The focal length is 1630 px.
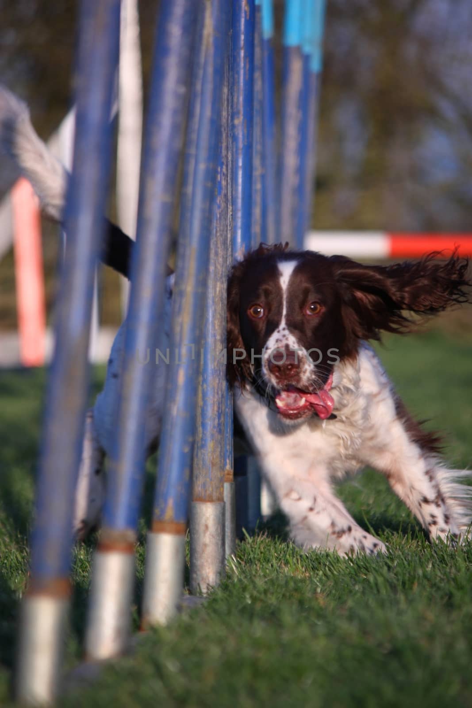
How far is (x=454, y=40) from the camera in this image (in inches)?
1332

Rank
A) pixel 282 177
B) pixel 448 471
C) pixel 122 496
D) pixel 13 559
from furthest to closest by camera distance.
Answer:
pixel 282 177
pixel 448 471
pixel 13 559
pixel 122 496

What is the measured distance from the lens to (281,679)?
2.75 m

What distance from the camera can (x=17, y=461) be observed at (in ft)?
30.1

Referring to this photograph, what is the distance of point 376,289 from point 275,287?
1.74ft

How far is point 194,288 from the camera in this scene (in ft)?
11.7

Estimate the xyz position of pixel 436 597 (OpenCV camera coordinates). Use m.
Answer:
(0.44, 0.53, 3.59)

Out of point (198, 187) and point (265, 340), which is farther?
point (265, 340)

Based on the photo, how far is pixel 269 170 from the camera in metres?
7.25

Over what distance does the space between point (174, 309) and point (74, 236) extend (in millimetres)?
904

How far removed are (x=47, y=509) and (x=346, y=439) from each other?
2.95 meters

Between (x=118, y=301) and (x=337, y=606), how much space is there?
2878cm

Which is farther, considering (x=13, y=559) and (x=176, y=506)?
(x=13, y=559)

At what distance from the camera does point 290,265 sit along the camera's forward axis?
5789mm

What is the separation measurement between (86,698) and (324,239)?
11989 mm

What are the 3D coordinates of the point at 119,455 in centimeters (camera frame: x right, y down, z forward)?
(-22, 19, 305)

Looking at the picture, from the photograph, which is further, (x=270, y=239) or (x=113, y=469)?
(x=270, y=239)

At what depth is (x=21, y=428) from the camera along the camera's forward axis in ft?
38.3

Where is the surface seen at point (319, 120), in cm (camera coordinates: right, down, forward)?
(176, -495, 3469)

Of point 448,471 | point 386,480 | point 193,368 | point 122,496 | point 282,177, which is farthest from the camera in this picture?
point 282,177

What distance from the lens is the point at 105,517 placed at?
3.05m

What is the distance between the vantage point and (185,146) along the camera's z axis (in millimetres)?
3805

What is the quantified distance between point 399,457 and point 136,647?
2677 millimetres
